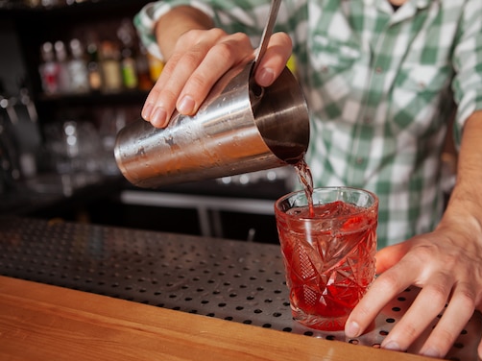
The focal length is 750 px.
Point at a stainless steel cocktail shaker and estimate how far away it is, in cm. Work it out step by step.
Pixel: (220, 133)
Edge pixels: (118, 164), (306, 107)
Apparent size = √((306 - 118)² + (164 - 107)²) = 196 px
Actual size ≈ 16.5 cm
Depth = focal length × actual size / apparent size = 750 × 16.5 / 196 = 63.1 cm
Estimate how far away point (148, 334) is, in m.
0.581
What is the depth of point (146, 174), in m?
0.665
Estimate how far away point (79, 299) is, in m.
0.637
